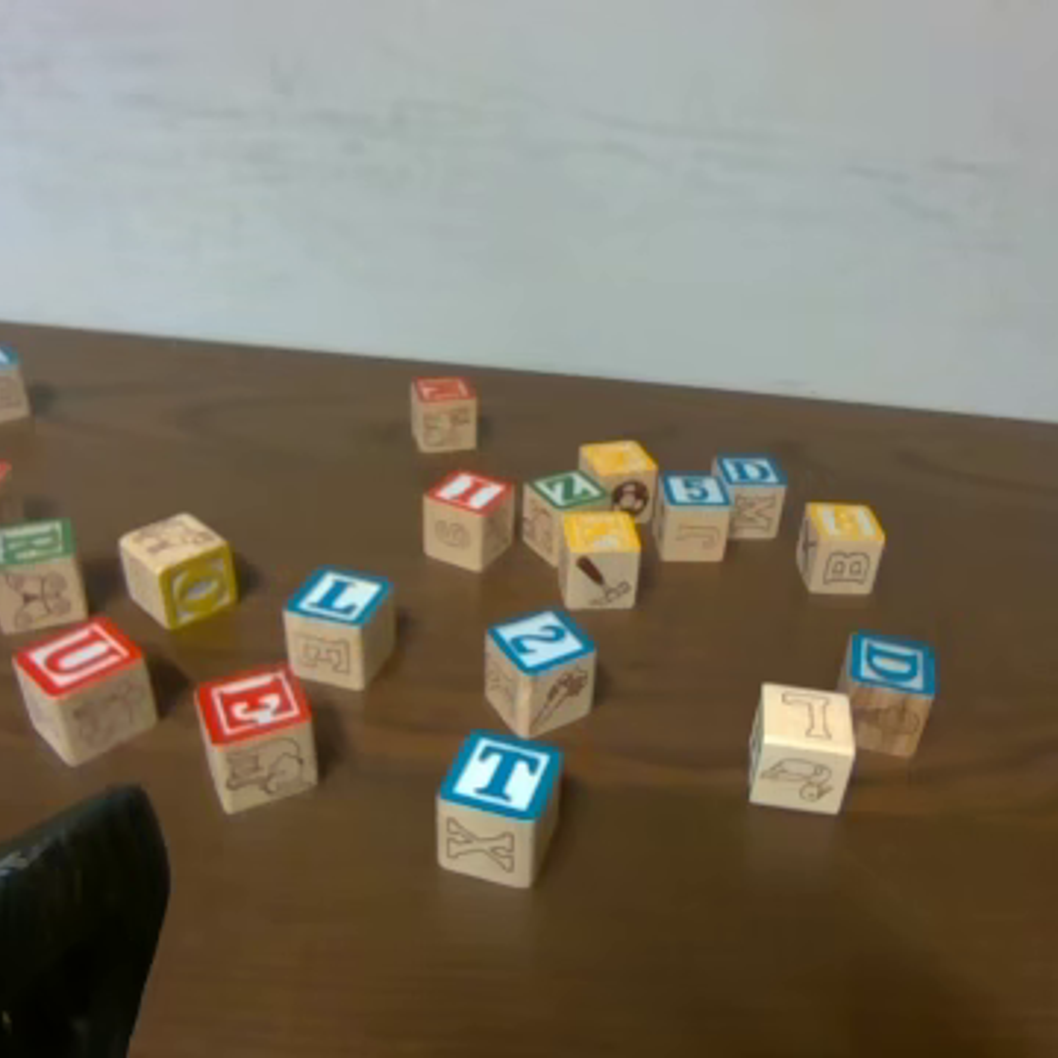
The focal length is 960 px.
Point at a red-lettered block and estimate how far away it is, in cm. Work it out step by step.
Position in the image: (257, 715)
Edge pixels: (241, 674), (277, 798)
Span in pixels = √((277 − 241)² + (798 − 674)²) = 129 px
Actual span ≈ 4.1 cm
Distance from the camera = focal length × actual span / span in pixels = 960 × 4.1 / 129 = 30.5 cm
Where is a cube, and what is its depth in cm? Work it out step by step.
Position in the image: (501, 789)
Edge pixels: (479, 877), (514, 738)
Span in pixels = √((514 − 479)² + (877 − 738)²) = 143 px
Actual span ≈ 4.2 cm
Distance from the camera = focal length × actual span / span in pixels = 960 × 4.2 / 143 = 28.2 cm
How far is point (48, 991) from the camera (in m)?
0.078
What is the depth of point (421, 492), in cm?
47.8
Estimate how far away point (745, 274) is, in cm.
59.2
